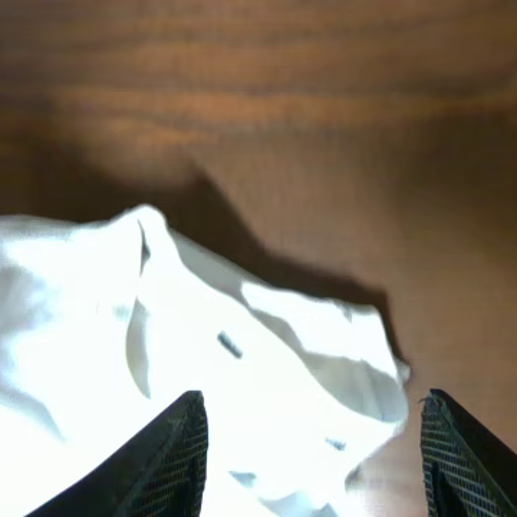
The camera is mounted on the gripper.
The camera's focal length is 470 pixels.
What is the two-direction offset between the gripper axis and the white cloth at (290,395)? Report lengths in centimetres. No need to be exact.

Move the gripper 1 centimetre left and 6 centimetres down.

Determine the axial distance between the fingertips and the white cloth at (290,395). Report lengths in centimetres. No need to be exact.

Around 8 centimetres forward.

